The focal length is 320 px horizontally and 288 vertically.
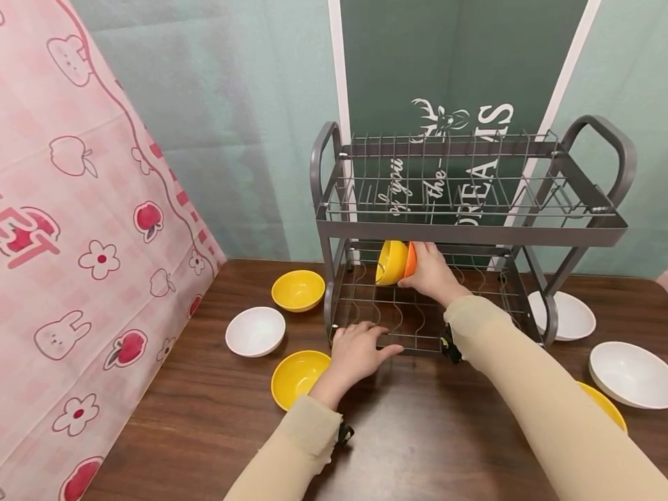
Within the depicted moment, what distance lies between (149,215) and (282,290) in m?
0.290

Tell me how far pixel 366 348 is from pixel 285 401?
0.587 ft

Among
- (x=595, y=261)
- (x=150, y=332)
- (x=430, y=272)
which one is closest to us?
(x=430, y=272)

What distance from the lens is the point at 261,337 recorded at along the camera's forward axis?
59.2 cm

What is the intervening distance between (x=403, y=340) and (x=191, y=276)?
46.4cm

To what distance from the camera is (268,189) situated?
652 millimetres

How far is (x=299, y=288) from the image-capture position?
27.44 inches

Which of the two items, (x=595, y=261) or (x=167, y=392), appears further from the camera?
(x=595, y=261)

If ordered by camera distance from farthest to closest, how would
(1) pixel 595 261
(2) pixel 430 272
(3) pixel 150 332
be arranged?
(1) pixel 595 261 → (3) pixel 150 332 → (2) pixel 430 272

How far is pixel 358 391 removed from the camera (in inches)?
21.93

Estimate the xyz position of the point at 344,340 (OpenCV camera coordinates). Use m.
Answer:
(0.018, 0.159, 0.508)

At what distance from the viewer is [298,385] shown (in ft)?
1.765

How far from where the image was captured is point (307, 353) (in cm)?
53.8

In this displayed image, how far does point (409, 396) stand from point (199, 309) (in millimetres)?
492

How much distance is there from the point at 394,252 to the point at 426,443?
13.44 inches

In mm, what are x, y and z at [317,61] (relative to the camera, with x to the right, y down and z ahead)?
(-24, -303, 466)

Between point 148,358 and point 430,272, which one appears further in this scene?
point 148,358

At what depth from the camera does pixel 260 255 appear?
32.38 inches

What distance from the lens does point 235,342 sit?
0.589 m

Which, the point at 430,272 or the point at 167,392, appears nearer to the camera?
the point at 430,272

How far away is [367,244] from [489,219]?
269 mm

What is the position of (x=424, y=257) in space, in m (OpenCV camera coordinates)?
(0.152, 0.014, 0.534)

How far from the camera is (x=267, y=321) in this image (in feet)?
1.998
